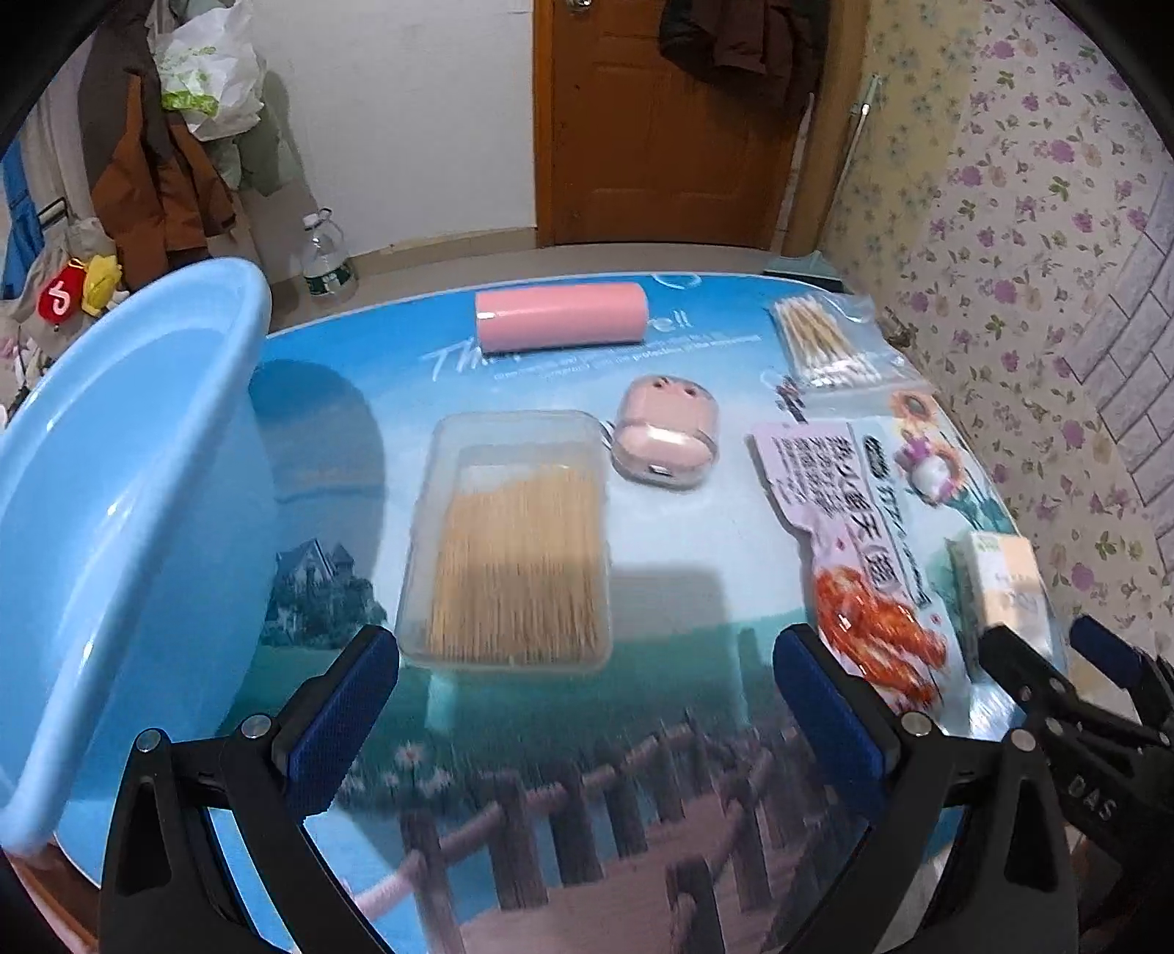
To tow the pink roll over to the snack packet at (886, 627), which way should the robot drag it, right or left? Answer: right
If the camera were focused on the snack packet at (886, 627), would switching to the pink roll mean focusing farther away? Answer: yes
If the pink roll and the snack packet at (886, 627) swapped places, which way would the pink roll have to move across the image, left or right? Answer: right
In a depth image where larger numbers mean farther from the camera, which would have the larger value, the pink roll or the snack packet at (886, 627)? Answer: the pink roll
